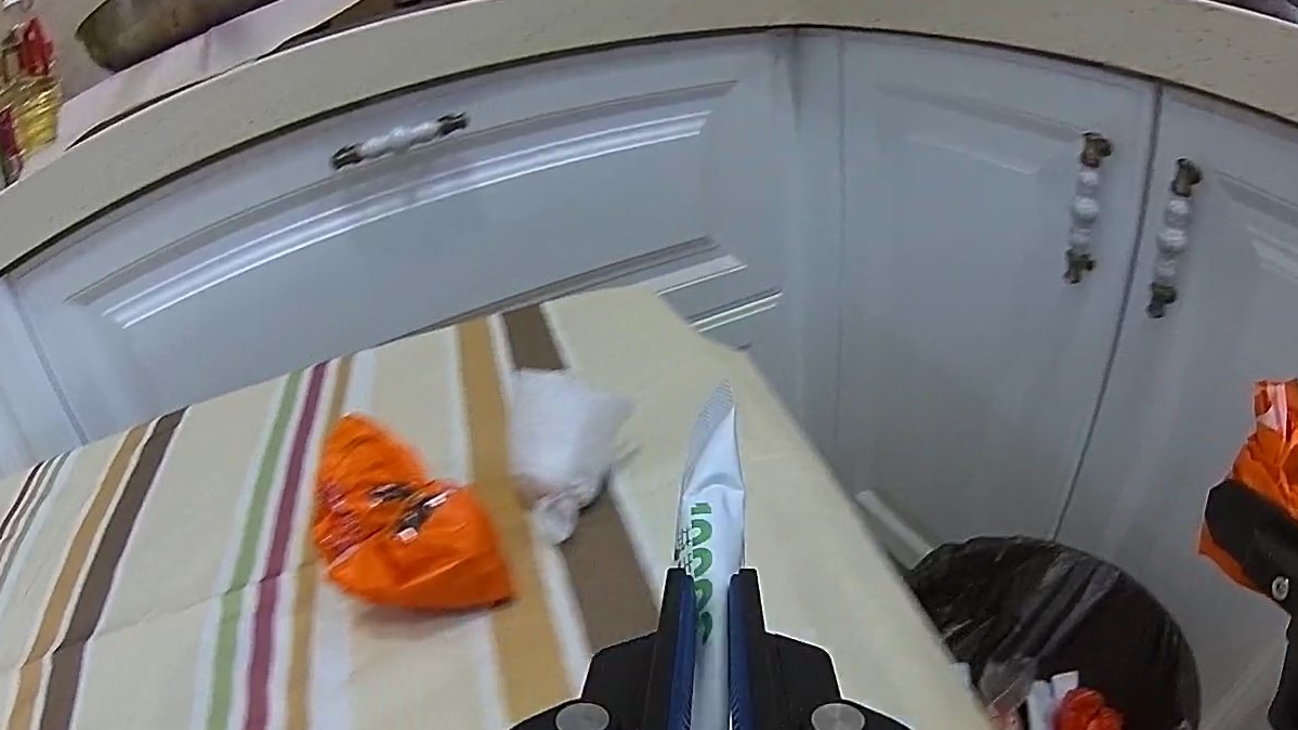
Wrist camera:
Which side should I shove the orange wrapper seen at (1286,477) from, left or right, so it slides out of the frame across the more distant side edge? Right
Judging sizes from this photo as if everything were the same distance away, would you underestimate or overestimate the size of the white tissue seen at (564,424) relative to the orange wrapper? Underestimate
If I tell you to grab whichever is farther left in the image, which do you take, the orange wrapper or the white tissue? The white tissue
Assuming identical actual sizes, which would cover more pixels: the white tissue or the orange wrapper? The orange wrapper
